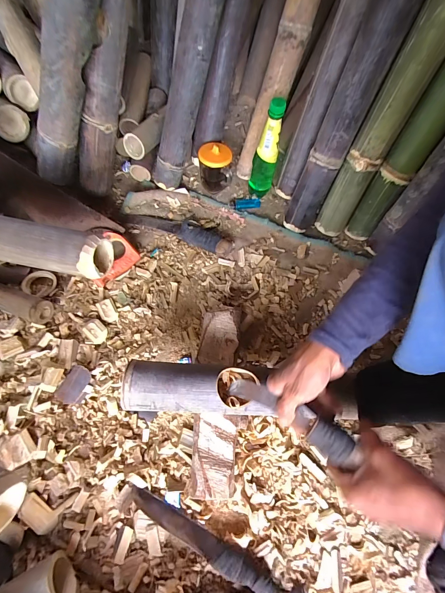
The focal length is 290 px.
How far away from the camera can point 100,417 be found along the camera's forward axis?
1.688 feet

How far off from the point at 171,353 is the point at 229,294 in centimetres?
17.3

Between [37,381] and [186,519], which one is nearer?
[186,519]

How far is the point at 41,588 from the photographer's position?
0.35 m

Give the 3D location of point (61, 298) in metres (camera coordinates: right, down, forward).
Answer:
(-0.347, 0.009, 0.610)

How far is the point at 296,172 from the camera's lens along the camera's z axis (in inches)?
27.48

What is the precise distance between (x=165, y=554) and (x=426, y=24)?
35.37 inches

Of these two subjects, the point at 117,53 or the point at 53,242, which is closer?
the point at 53,242

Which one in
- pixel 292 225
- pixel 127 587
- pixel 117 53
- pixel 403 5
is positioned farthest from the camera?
pixel 292 225

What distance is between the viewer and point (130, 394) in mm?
420

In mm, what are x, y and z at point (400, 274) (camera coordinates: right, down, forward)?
(208, -23, 347)

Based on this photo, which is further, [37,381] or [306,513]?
[37,381]

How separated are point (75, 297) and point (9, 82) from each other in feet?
1.66

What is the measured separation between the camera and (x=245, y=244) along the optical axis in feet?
2.27

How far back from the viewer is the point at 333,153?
1.926 ft

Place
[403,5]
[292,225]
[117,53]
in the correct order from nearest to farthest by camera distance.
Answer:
[403,5] < [117,53] < [292,225]

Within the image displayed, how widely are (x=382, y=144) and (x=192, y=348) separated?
0.53m

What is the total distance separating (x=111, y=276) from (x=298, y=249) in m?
0.43

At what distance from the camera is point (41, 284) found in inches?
25.31

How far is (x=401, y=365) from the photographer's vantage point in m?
0.35

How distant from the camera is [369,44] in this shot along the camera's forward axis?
48.7 centimetres

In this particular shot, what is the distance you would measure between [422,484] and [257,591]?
310 millimetres

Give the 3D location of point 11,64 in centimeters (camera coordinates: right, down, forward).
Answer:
(-48.7, -52.6, 69.8)
